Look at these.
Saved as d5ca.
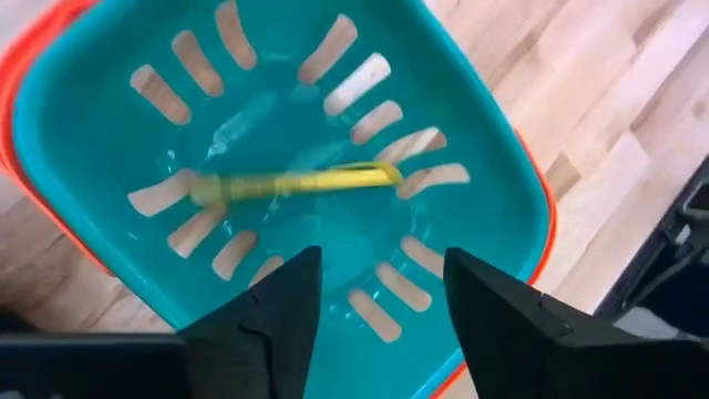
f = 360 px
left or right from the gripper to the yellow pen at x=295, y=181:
left
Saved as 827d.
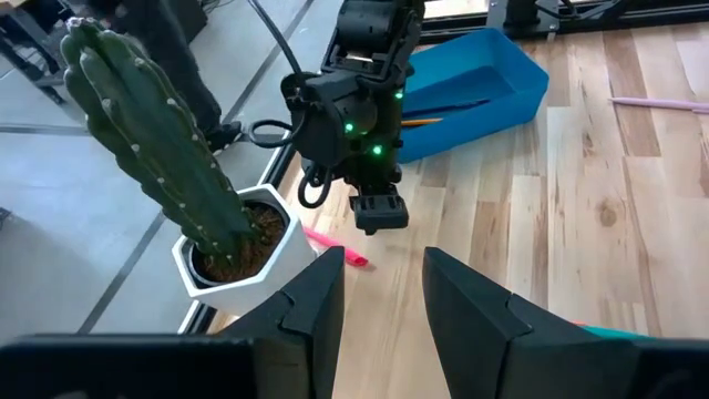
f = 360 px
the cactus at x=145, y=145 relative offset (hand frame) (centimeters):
15.6 to the left, 0.9 up, 14.7 forward
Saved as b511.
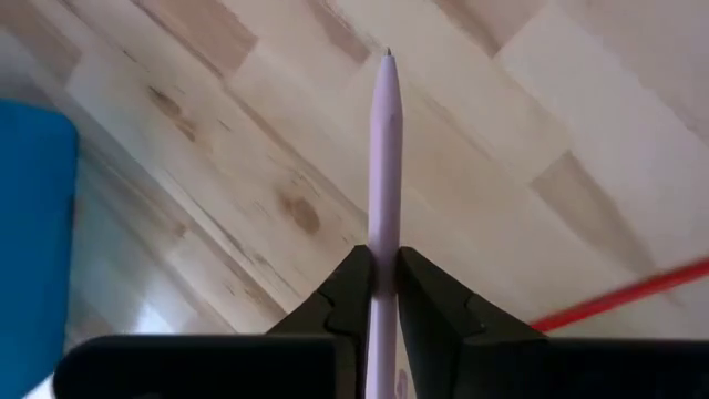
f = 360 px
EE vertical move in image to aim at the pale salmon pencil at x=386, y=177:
up
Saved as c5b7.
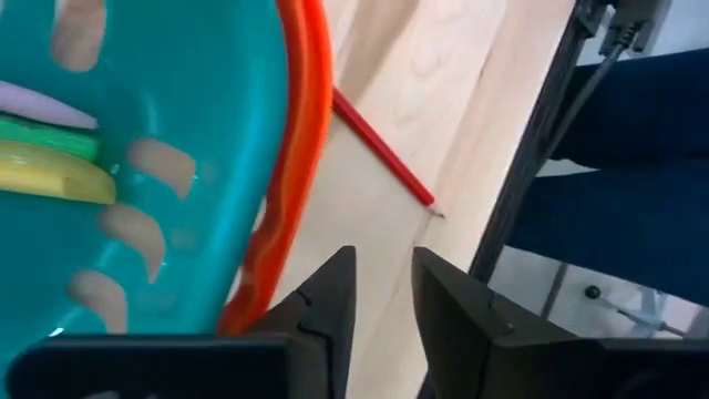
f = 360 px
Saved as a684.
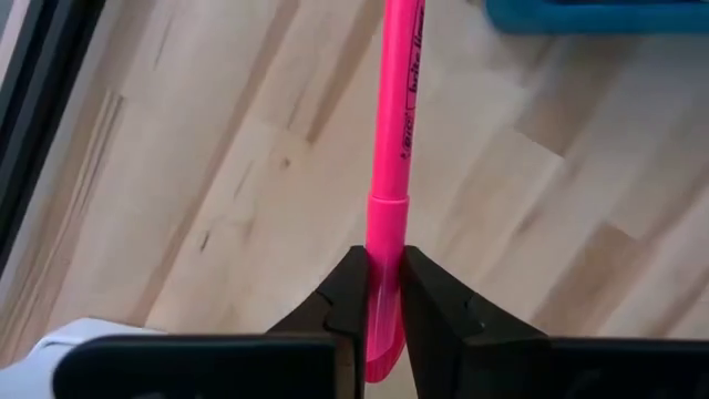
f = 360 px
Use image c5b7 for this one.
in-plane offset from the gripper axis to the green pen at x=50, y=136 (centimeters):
11.5 to the left, 3.5 up
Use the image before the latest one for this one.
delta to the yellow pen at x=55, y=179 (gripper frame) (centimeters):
11.1 to the left, 2.2 up, 1.8 forward
